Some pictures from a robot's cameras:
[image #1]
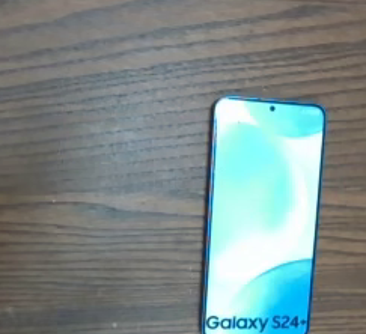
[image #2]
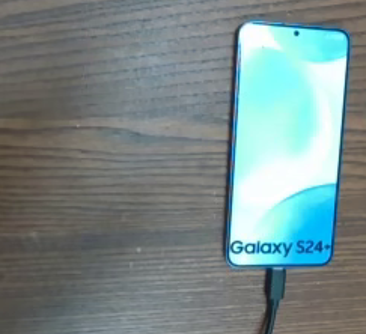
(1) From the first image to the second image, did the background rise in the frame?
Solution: yes
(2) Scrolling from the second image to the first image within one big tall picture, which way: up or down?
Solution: up
